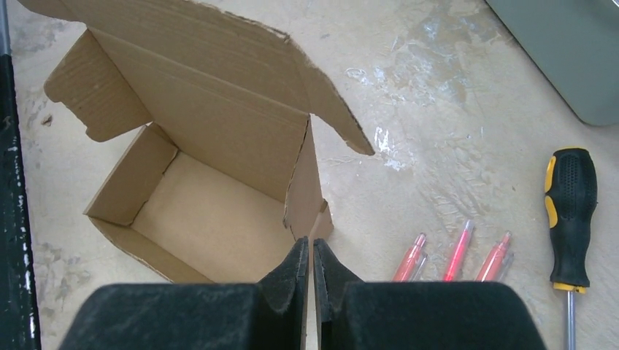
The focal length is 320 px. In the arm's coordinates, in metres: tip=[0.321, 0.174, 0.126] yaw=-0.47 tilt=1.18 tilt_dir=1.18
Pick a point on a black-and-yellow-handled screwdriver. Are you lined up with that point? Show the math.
Black-and-yellow-handled screwdriver: at (570, 186)
Spot straight below the gripper: (339, 261)
Gap right in the picture ~ 0.164 m
Gap up in the picture ~ 0.043 m
Picture right, in the arm's axes = (cos(yaw), sin(yaw)) = (cos(-0.47), sin(-0.47)) = (0.892, -0.453)
Picture up, in the arm's axes = (-sin(yaw), cos(yaw)) = (0.453, 0.892)
Move = gap right * picture right + gap up * picture up = 0.164 * (0.892, -0.453) + 0.043 * (0.453, 0.892) = (0.166, -0.036) m
Goal = tip + move = (0.321, 0.174) + (0.166, -0.036) = (0.487, 0.138) m
Distance to move = sqrt(0.166**2 + (-0.036)**2) = 0.170 m
Lined up (within 0.02 m)? 0.170 >= 0.02, so no
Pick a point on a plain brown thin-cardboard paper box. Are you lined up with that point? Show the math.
Plain brown thin-cardboard paper box: at (173, 63)
Spot straight below the gripper: (339, 261)
Gap right in the picture ~ -0.073 m
Gap up in the picture ~ 0.092 m
Picture right, in the arm's axes = (cos(yaw), sin(yaw)) = (cos(-0.47), sin(-0.47)) = (0.892, -0.453)
Picture up, in the arm's axes = (-sin(yaw), cos(yaw)) = (0.453, 0.892)
Move = gap right * picture right + gap up * picture up = -0.073 * (0.892, -0.453) + 0.092 * (0.453, 0.892) = (-0.023, 0.115) m
Goal = tip + move = (0.321, 0.174) + (-0.023, 0.115) = (0.298, 0.289) m
Distance to move = sqrt((-0.023)**2 + 0.115**2) = 0.117 m
Lined up (within 0.02 m)? 0.117 >= 0.02, so no
